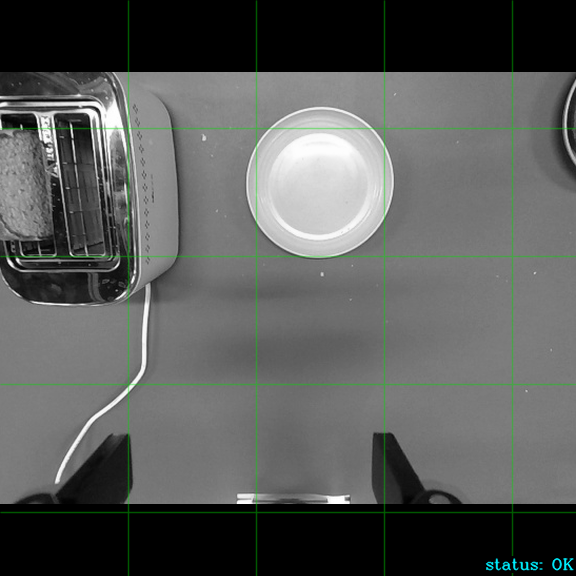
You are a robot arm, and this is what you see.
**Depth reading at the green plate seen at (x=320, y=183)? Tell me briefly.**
The depth is 56.8cm.

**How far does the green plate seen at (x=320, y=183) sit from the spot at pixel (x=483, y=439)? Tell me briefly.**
About 49.7cm apart.

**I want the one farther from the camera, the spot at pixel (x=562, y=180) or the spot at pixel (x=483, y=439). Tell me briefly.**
The spot at pixel (x=483, y=439) is further.

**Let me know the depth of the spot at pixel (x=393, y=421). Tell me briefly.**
It's about 67.0cm away.

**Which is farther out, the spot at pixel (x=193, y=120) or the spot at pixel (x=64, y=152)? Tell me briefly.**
That would be the spot at pixel (x=193, y=120).

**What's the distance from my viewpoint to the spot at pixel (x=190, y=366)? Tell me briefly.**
Looks like 64.4cm.

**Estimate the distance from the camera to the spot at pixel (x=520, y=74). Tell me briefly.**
Roughly 54.2cm.

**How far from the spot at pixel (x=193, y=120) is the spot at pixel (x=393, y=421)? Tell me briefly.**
55.2cm or so.

